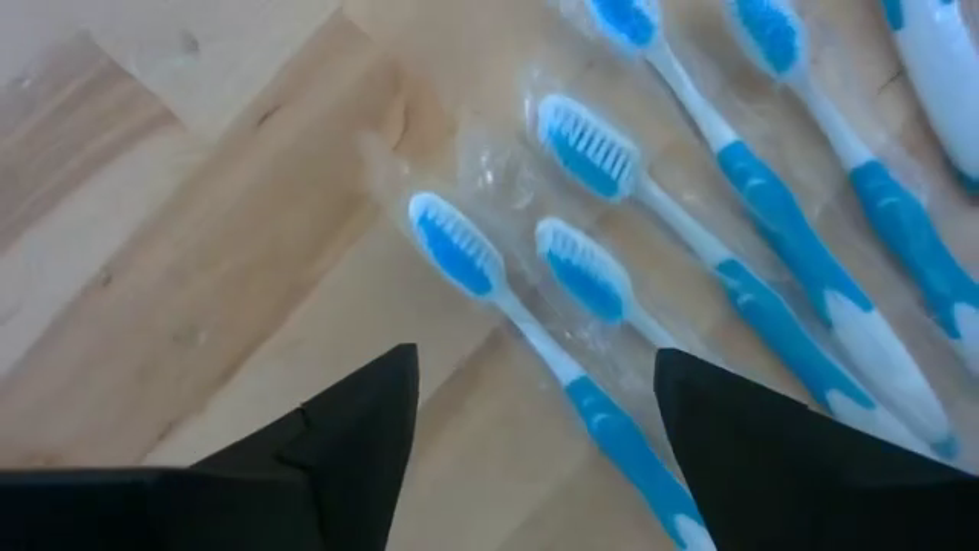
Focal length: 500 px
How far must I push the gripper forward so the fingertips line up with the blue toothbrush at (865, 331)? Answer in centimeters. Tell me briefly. Roughly 6.8 centimetres ahead of the tips.
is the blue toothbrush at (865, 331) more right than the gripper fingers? yes
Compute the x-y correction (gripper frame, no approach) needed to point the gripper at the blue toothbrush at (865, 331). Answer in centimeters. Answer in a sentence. It's 12.7 centimetres right and 2.5 centimetres down.
